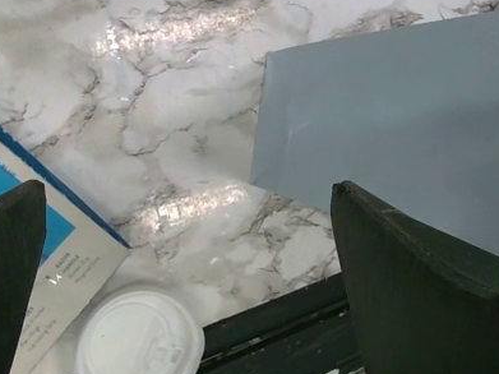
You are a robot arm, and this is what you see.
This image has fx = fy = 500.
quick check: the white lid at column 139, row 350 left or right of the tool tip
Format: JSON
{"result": "left"}

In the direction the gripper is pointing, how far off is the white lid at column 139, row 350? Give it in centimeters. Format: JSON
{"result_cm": 2.8}

